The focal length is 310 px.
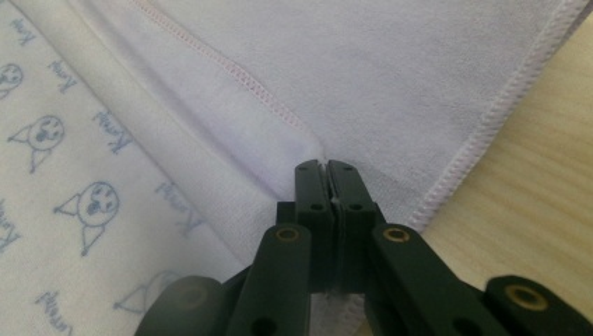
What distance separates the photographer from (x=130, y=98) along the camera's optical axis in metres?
0.164

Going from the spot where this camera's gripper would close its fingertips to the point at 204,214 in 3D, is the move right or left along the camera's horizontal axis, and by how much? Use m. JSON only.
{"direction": "left", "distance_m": 0.044}

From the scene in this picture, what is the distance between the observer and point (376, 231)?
71 millimetres

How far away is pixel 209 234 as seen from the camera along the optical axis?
113 millimetres

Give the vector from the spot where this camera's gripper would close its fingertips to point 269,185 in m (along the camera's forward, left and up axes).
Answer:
(0.003, 0.019, 0.000)

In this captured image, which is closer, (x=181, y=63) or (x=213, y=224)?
(x=213, y=224)

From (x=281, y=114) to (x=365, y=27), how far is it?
0.055 m

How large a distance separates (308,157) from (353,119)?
24 mm

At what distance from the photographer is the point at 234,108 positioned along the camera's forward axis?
0.143 m

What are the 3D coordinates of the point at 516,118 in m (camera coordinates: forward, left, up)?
(0.108, -0.079, 0.018)

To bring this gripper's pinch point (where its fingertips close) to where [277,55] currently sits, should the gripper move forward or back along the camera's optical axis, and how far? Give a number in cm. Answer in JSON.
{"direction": "forward", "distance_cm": 4.1}

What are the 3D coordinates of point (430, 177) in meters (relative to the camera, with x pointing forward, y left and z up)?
(0.097, -0.043, -0.003)

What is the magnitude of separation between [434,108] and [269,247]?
0.260 feet

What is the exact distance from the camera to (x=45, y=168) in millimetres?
151

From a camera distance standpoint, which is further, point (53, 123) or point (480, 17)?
point (53, 123)

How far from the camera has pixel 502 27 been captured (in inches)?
4.35

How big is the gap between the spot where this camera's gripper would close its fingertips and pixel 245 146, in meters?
0.037

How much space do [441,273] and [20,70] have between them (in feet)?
0.829

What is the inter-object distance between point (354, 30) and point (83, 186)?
0.142 m

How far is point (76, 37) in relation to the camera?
0.193m

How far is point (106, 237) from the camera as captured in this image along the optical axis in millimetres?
118

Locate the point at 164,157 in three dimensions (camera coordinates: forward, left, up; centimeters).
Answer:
(13.7, 5.9, 0.5)

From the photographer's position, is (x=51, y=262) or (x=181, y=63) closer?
(x=51, y=262)

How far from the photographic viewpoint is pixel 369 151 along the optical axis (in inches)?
4.37

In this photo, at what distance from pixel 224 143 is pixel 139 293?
2.56 inches
